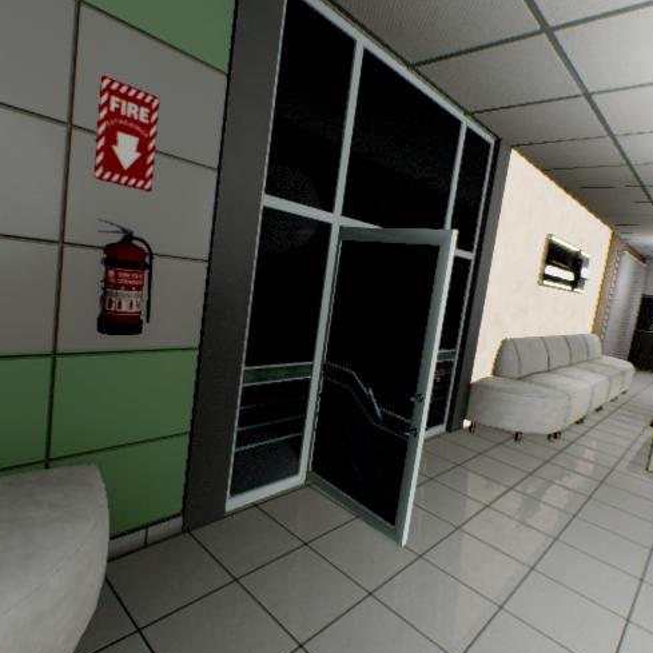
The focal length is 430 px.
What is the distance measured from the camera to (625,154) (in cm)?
445

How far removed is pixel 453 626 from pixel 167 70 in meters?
3.06

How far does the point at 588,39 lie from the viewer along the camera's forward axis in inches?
103

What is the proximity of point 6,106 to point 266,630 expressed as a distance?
2457 millimetres

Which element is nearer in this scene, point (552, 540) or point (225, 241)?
point (225, 241)

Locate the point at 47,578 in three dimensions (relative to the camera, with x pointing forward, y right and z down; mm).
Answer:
(1377, -881, 795)

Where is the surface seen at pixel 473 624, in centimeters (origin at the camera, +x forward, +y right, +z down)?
(217, 74, 149)

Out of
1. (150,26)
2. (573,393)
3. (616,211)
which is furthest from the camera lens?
(616,211)

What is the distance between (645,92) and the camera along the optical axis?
10.3 feet

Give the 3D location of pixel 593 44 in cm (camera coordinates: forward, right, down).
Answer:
(266, 170, -179)

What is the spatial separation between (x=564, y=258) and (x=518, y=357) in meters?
2.39

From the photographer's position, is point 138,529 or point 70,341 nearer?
point 70,341

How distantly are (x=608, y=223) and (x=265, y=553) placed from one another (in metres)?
8.79

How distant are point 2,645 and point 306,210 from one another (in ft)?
8.06

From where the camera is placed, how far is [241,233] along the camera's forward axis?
248cm

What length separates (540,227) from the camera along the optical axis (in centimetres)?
591

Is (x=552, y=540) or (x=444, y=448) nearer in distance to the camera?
(x=552, y=540)

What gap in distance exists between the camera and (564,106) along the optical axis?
3552 millimetres

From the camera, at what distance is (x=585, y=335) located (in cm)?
832

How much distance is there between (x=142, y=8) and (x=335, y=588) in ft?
9.79

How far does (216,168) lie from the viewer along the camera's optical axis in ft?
7.64

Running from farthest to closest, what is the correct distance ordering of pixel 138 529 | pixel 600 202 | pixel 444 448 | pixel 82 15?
pixel 600 202
pixel 444 448
pixel 138 529
pixel 82 15

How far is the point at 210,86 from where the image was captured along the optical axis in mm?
2213
